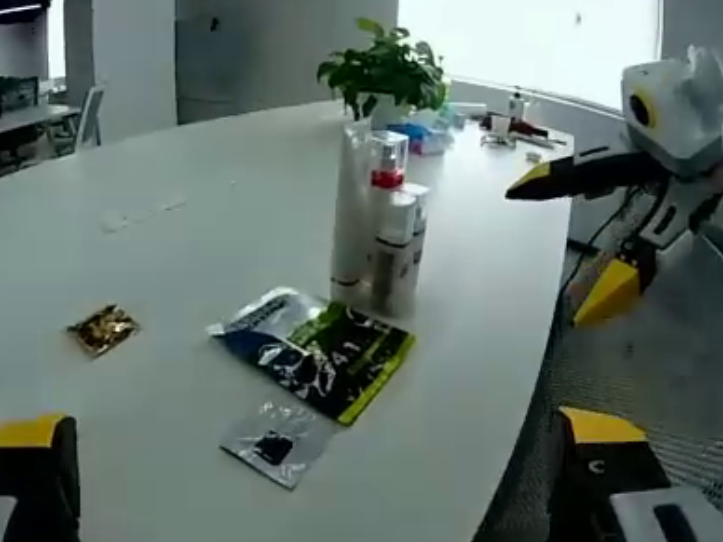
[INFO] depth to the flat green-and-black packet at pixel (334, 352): 0.342 metres.
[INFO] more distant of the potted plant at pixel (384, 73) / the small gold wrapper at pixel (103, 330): The potted plant.
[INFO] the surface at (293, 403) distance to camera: 0.294 metres.
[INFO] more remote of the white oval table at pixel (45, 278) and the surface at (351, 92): The surface at (351, 92).
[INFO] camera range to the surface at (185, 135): 1.035 metres.
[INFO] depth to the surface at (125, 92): 2.324 metres.
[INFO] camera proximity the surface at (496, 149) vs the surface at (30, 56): The surface at (496, 149).
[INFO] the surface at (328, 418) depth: 0.286 metres.
